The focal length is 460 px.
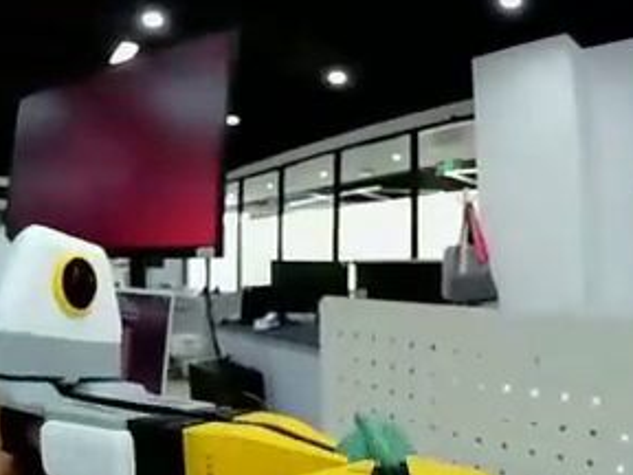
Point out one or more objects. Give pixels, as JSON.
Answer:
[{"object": "green hook", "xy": [379, 445]}]

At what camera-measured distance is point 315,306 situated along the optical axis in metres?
3.008

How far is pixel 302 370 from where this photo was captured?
2.308 meters

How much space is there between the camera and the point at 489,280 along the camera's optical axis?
2.638 meters

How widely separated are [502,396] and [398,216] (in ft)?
13.168

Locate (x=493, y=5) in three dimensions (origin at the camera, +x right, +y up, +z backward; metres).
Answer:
(1.219, 1.698, -2.886)

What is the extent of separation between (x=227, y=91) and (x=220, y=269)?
19.945 ft

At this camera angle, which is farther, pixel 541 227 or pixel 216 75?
pixel 541 227

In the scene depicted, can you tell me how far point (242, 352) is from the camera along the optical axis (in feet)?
9.008

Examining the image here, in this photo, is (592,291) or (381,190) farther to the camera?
(381,190)

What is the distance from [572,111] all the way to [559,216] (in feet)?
2.044

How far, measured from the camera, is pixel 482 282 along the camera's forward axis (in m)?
2.641

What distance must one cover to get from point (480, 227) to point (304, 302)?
1210mm

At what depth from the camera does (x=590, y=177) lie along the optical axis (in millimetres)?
2329

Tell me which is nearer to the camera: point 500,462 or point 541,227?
point 500,462

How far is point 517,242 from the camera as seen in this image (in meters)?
2.543

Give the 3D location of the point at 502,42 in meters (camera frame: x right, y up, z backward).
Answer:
(1.350, 1.485, -3.081)

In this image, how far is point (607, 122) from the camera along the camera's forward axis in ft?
7.671
